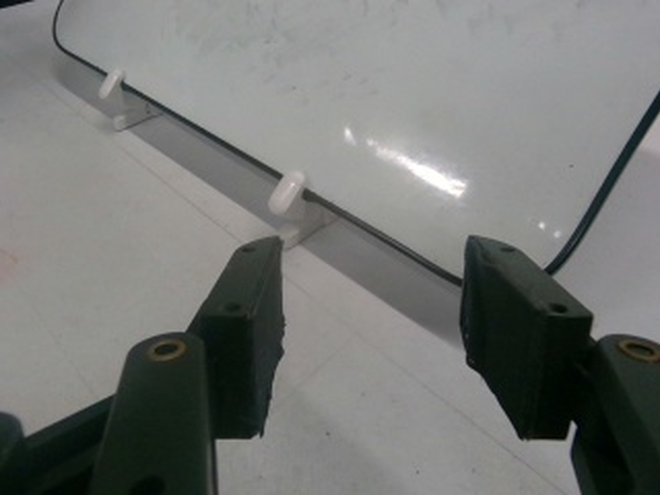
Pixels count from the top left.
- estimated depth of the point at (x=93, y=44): 316 mm
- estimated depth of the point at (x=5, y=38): 425 mm
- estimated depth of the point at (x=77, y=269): 222 mm
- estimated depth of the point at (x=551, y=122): 166 mm
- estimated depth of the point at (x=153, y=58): 282 mm
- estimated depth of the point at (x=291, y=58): 229 mm
